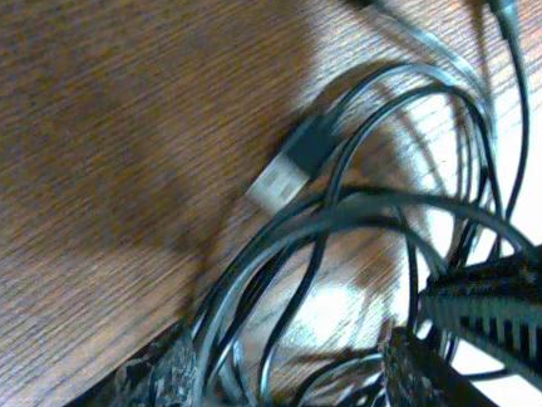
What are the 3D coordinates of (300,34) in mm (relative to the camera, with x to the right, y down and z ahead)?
(9, -50, 121)

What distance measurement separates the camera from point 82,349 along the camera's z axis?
10.9 cm

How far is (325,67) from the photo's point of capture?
0.418 feet

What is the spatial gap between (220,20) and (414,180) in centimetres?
9.5

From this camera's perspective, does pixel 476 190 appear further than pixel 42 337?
Yes

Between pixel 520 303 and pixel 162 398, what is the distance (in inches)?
4.03

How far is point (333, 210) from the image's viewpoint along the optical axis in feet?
0.436

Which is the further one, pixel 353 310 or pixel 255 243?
pixel 353 310

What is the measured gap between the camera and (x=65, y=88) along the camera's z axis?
3.73 inches

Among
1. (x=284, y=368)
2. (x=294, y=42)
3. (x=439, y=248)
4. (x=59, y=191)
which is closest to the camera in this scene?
(x=59, y=191)

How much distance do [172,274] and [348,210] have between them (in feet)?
0.196

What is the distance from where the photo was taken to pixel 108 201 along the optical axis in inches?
4.12

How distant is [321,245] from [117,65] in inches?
3.16

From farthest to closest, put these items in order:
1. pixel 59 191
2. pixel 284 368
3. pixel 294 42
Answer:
pixel 284 368
pixel 294 42
pixel 59 191

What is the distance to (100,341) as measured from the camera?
4.37 inches

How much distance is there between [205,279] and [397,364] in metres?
0.060

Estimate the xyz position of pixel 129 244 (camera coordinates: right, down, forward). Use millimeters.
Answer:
(-37, 11, 109)

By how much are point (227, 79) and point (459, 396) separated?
0.092 meters

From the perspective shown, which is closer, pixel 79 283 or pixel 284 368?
pixel 79 283

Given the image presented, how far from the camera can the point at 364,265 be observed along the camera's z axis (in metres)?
0.152

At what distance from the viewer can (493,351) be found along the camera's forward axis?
126 mm

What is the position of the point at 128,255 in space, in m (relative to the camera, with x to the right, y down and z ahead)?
(-0.037, 0.014, 0.110)

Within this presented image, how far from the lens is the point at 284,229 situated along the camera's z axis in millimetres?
128
